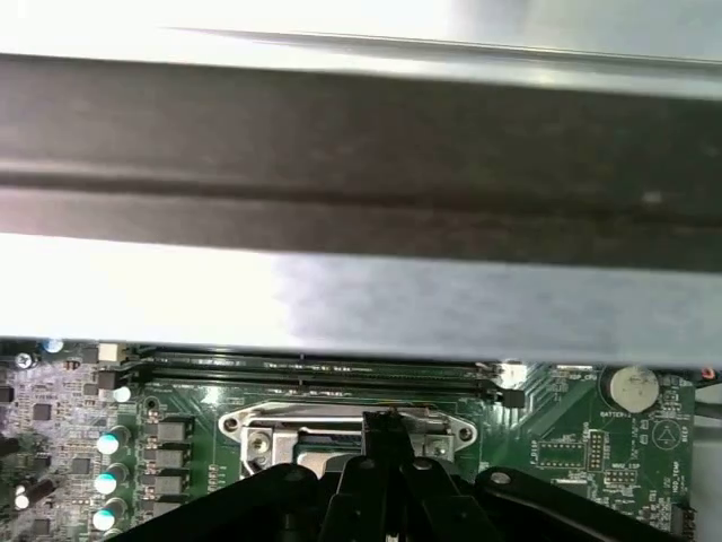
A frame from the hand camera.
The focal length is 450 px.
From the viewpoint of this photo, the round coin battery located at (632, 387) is 7.0 in away.
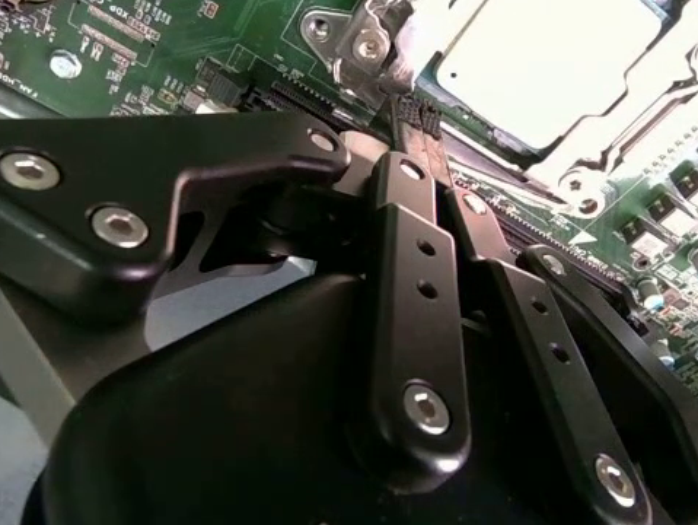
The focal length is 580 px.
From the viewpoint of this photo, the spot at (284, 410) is 2.7 in away.
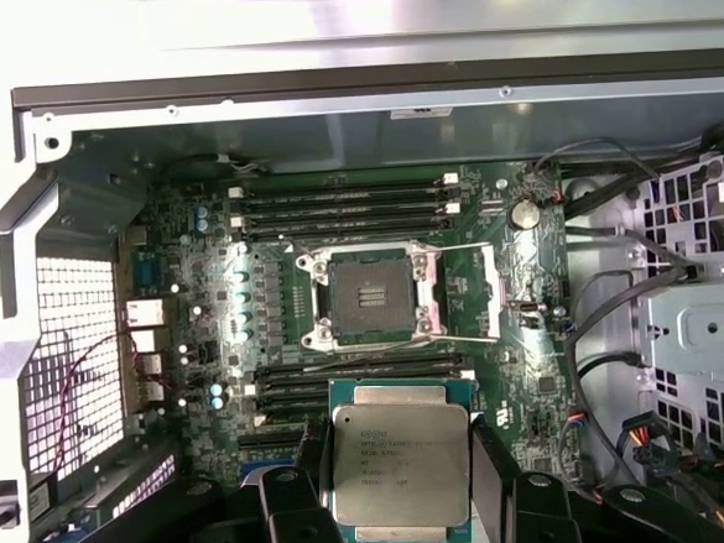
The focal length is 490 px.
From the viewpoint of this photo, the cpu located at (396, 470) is 5.9 in away.
